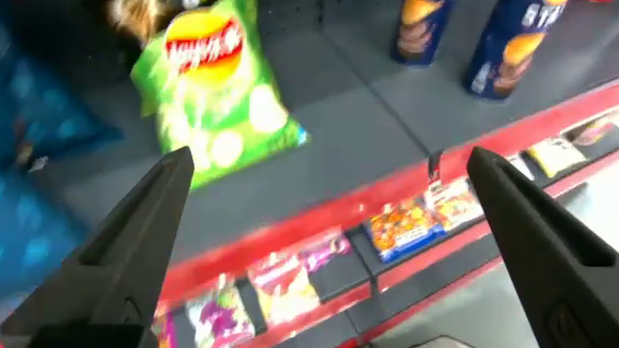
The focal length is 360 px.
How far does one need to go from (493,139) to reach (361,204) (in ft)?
0.63

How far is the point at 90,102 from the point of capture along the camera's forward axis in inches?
18.41

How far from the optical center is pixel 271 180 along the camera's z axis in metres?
0.40

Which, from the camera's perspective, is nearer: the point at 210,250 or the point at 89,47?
the point at 210,250

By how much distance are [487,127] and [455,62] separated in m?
0.13

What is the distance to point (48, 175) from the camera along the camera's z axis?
0.40 meters

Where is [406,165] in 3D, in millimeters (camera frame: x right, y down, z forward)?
(111, -10, 417)

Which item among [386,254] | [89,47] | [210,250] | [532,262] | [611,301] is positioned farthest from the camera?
[386,254]

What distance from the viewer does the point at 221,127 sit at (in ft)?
1.19

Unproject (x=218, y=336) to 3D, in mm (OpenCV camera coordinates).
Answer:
(-167, 299, 669)

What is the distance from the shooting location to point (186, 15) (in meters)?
0.35

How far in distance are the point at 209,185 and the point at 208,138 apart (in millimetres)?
61

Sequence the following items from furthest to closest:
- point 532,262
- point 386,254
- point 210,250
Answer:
point 386,254
point 210,250
point 532,262

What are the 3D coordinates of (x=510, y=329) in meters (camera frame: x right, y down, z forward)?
(0.632, 0.490, 1.148)

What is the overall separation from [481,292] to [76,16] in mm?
1293

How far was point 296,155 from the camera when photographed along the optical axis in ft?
1.39

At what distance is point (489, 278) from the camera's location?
4.069 ft

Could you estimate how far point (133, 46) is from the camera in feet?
1.16

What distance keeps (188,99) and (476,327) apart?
1165mm

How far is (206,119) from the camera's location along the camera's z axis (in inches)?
13.94

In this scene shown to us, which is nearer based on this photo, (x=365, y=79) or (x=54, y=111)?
(x=54, y=111)

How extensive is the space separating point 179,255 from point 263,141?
0.14 m

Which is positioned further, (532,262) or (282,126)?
(282,126)
